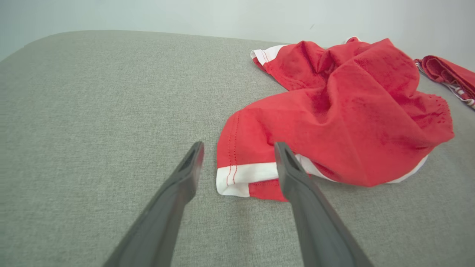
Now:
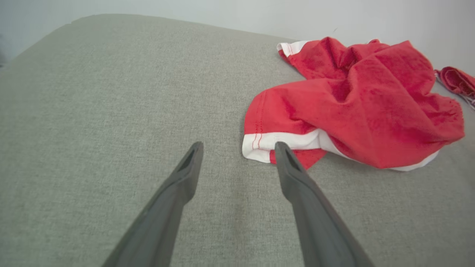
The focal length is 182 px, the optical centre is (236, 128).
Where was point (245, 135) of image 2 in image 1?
[219, 169]
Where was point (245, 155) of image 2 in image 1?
[220, 192]
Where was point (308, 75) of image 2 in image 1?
[287, 84]
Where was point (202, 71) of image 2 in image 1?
[169, 92]
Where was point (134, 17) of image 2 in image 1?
[95, 34]
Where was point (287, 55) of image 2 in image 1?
[262, 63]
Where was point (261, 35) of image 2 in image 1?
[235, 41]
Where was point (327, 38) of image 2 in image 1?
[302, 42]
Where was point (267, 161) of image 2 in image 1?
[246, 194]
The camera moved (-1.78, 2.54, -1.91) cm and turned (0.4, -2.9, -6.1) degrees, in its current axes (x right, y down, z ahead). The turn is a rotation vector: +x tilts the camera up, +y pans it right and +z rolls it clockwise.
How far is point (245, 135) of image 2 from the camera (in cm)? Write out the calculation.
Match in image 1: (219, 169)
Lens distortion: small
Corrected for the turn = (219, 169) rotated by (-0.4, 2.9, 6.1) degrees = (224, 169)
Disparity in y = 169 - 135 = 34 px
Pixels from centre = 169 - 128 = 41 px
Depth = (focal length * move down - pixels from centre * move ahead) / disparity = (182 * 2.54 - 41 * (-1.91)) / 34 = (462.28 - (-78.31)) / 34 = 540.59 / 34 = 15.9 cm
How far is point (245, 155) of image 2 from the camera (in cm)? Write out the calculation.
Match in image 1: (220, 192)
Lens distortion: small
Corrected for the turn = (220, 192) rotated by (-0.4, 2.9, 6.1) degrees = (222, 192)
Disparity in y = 192 - 155 = 37 px
Pixels from centre = 192 - 128 = 64 px
Depth = (focal length * move down - pixels from centre * move ahead) / disparity = (182 * 2.54 - 64 * (-1.91)) / 37 = (462.28 - (-122.24)) / 37 = 584.52 / 37 = 15.8 cm
